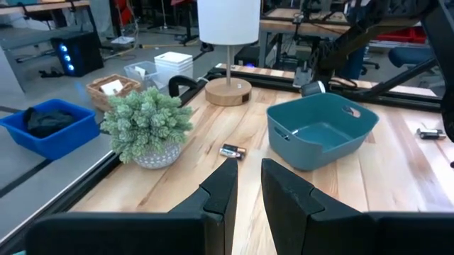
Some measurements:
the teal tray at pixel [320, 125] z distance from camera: 55.7cm.
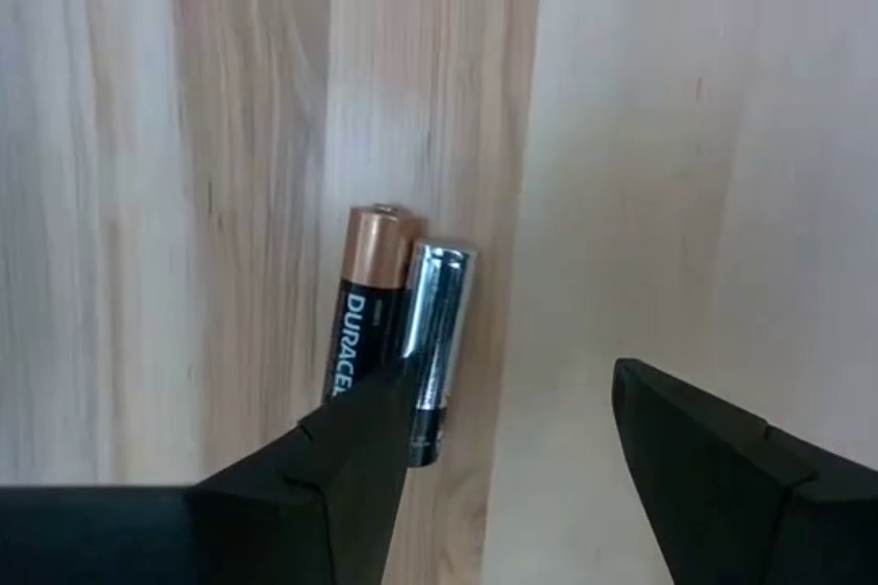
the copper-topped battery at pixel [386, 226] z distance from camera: 10.8cm.
